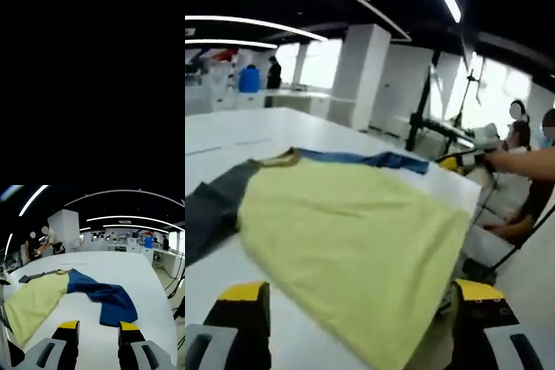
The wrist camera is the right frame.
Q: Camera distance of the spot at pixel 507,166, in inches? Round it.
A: Somewhere near 18 inches.
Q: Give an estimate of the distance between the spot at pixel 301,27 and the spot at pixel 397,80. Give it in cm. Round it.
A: That's roughly 302 centimetres.
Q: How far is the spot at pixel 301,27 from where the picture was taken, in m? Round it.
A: The depth is 4.10 metres.
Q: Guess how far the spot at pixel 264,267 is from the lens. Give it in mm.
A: Close to 188 millimetres.
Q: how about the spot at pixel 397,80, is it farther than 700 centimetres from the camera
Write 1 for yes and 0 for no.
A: 0
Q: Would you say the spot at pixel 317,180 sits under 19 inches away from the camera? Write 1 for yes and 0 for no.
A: 1
